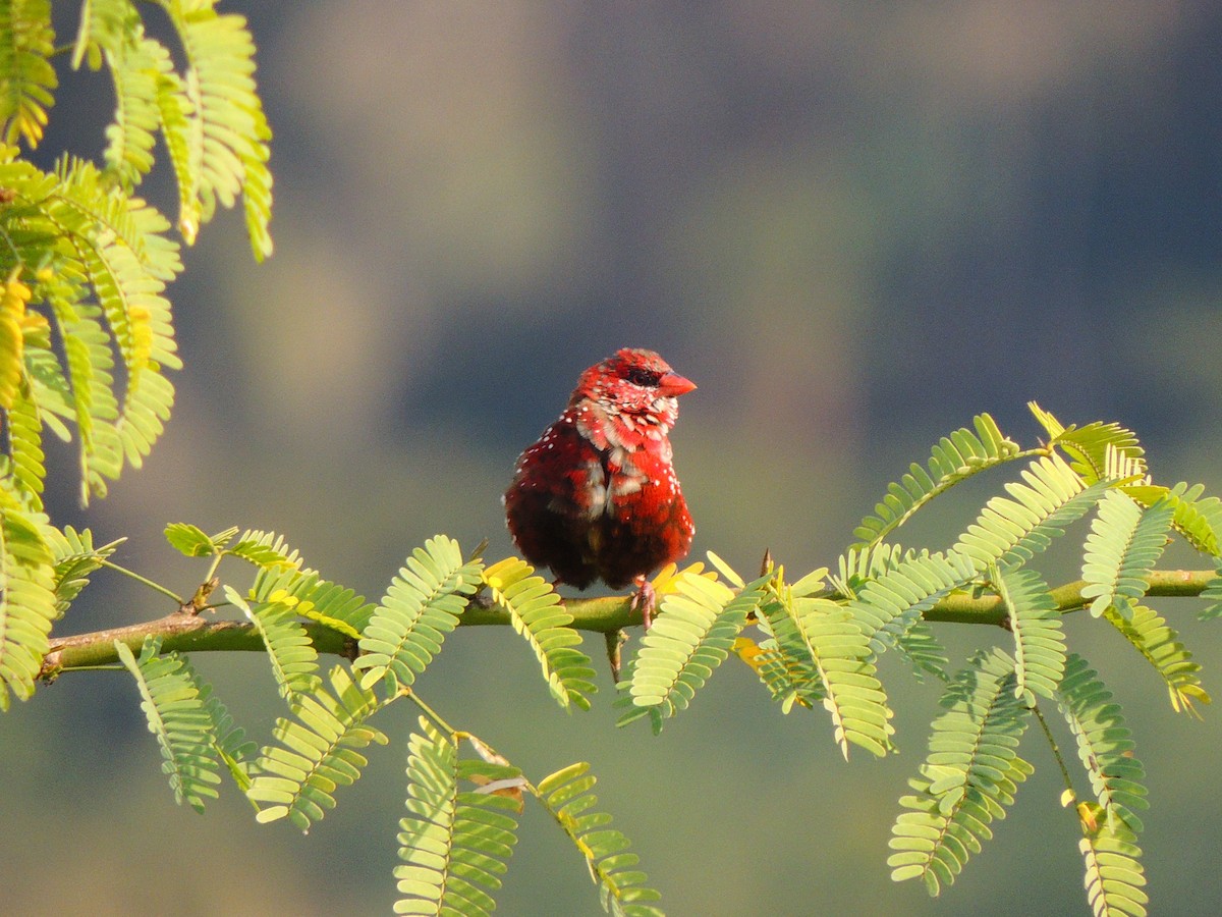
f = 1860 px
Depth comparison of the fern-like foliage seen at (963, 774) and pixel (612, 513): the farther is pixel (612, 513).
Depth comparison of the acacia branch seen at (485, 612) and pixel (672, 520): the farther is pixel (672, 520).
Pixel (975, 572) has a depth from the camera of 48.1 centimetres.
The segment joining the acacia branch seen at (485, 612) and the fern-like foliage seen at (963, 774) has a length of 13.3 centimetres.
